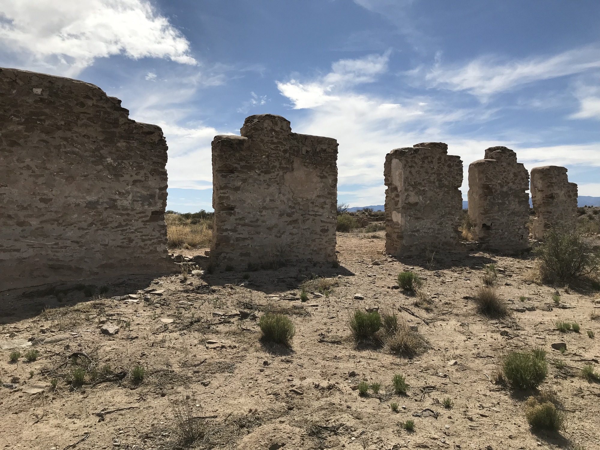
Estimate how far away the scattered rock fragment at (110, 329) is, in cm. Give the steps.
Edge pixels: (100, 327), (118, 331)
Actual span ≈ 21.2 cm
Span in pixels = √((118 − 100)² + (331 − 327)²) = 18 px
Focal length ≈ 490 px
Distance from the camera = focal length × actual span ÷ span in pixels = 490 × 21.2 ÷ 18 = 577.1 cm
